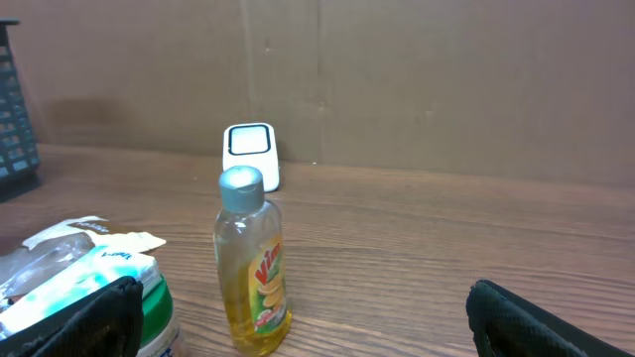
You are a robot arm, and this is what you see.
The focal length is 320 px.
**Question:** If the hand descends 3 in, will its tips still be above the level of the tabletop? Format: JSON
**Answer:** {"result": true}

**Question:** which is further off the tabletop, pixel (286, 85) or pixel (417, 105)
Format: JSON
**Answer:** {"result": "pixel (286, 85)"}

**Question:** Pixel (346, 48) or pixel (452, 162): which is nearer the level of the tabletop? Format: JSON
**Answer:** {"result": "pixel (452, 162)"}

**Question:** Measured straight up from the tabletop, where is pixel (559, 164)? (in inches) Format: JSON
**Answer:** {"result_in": 1.2}

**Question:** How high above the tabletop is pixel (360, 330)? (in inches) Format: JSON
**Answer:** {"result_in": 0.0}

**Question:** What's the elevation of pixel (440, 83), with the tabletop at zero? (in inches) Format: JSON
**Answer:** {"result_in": 6.4}

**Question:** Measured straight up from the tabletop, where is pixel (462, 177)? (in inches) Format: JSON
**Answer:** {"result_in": 0.0}

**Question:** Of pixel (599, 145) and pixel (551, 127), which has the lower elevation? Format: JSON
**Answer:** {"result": "pixel (599, 145)"}

